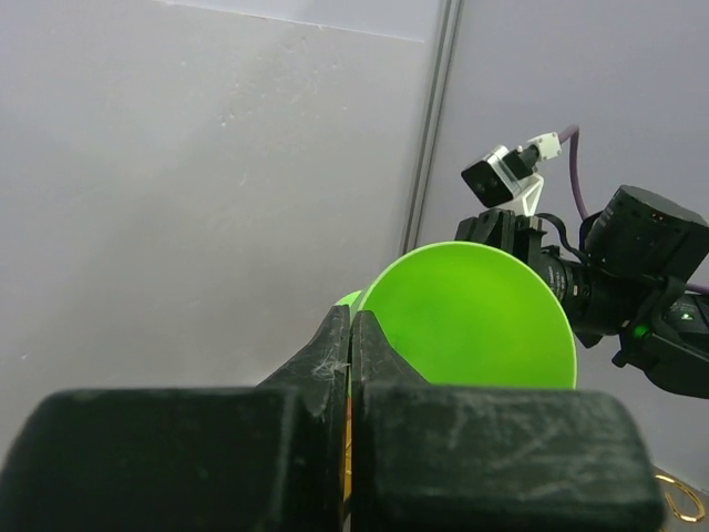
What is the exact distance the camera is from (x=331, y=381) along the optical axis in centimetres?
8.4

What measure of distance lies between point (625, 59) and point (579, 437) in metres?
0.779

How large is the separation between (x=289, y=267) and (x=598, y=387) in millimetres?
599

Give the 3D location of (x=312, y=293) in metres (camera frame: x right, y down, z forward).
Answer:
(-0.076, 0.046, 0.790)

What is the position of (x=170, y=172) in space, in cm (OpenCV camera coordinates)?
(-21.4, -11.1, 50.1)

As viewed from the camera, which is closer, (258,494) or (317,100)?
(258,494)

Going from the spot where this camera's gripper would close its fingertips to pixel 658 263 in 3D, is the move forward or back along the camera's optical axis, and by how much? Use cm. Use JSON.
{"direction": "forward", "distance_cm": 16.0}

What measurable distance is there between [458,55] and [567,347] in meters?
0.768

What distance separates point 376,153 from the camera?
2.537ft

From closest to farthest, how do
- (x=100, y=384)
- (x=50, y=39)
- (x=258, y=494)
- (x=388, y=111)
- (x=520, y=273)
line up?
(x=258, y=494) → (x=520, y=273) → (x=50, y=39) → (x=100, y=384) → (x=388, y=111)

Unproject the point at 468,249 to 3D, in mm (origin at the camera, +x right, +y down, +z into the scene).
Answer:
(42, -7, 162)

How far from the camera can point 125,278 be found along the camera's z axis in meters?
0.508

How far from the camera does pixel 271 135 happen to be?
0.590m

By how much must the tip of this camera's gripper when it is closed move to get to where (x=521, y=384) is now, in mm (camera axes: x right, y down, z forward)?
(67, 28, 18)

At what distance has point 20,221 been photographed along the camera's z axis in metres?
0.405

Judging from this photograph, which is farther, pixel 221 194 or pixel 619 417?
pixel 221 194

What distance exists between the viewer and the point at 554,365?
0.518 feet

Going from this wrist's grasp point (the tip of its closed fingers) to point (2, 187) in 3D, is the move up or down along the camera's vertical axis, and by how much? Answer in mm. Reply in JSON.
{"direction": "up", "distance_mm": 89}

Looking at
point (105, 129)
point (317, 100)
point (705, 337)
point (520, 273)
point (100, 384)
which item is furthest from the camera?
point (317, 100)

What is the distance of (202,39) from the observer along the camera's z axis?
471mm

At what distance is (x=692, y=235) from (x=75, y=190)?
53.6 cm

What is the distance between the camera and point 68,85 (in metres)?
0.396

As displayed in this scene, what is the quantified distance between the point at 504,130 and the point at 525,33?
155 millimetres

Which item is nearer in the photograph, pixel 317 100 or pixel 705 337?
pixel 705 337

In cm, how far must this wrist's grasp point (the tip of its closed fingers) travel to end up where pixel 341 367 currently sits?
5.7

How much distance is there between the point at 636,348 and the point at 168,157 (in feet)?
1.621

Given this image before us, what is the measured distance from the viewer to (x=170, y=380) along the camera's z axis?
2.015 ft
